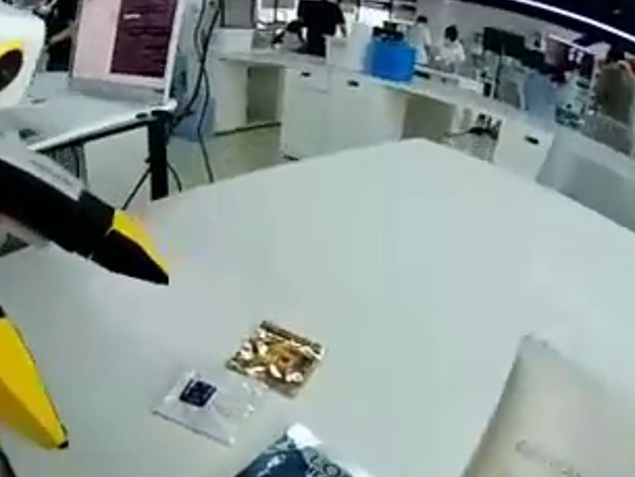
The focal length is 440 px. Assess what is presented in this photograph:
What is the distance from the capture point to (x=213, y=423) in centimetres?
27.6

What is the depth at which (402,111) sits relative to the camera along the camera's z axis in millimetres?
2949

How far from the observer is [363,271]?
0.49m

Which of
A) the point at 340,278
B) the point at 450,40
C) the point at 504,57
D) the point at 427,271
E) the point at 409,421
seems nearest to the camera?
the point at 409,421

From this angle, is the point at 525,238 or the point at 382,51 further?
the point at 382,51

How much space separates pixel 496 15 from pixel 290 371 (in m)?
5.85

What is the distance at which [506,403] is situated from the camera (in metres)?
0.10

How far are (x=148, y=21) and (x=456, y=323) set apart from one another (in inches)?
22.72

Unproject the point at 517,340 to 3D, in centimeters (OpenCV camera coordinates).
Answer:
(21.3, 9.5, 41.9)

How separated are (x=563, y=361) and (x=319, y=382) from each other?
25.6 centimetres

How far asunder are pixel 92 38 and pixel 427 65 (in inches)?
209.07

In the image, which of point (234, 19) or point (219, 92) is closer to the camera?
point (219, 92)

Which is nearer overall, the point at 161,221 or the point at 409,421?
the point at 409,421

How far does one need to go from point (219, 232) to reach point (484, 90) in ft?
16.56

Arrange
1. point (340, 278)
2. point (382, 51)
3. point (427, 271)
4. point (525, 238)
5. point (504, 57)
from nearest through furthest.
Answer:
1. point (340, 278)
2. point (427, 271)
3. point (525, 238)
4. point (382, 51)
5. point (504, 57)

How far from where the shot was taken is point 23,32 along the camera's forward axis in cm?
13.4

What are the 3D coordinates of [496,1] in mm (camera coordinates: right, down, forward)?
(2407, -3123, 4740)

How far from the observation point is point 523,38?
14.748ft

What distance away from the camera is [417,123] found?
10.978 feet

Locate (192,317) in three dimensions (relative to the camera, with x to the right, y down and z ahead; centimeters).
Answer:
(-11.2, 7.0, 38.0)

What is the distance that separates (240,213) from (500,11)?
562.3 centimetres

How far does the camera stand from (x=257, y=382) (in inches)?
12.58

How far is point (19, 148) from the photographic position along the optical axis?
0.18 meters
